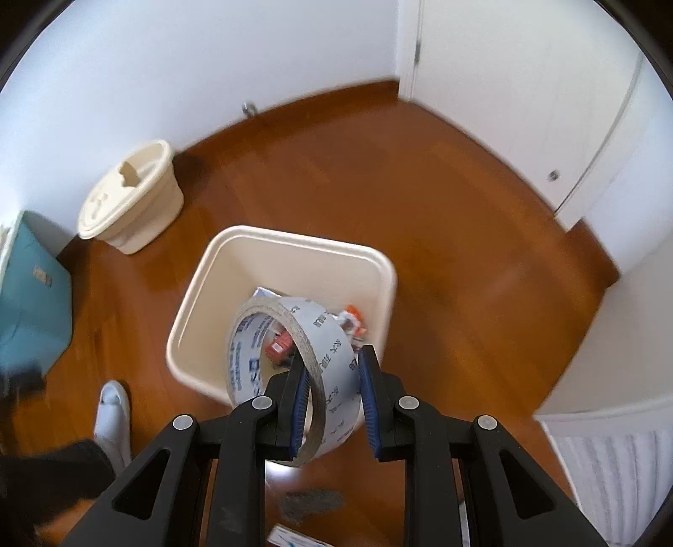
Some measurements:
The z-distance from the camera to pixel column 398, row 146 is 83.2 centimeters.
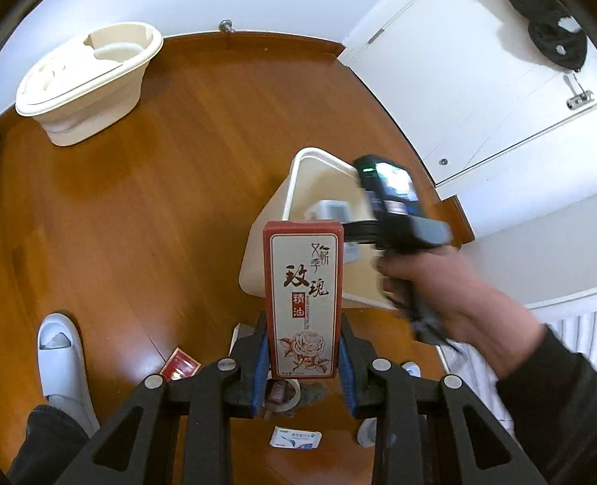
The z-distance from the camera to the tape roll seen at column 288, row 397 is 50.9 centimeters.
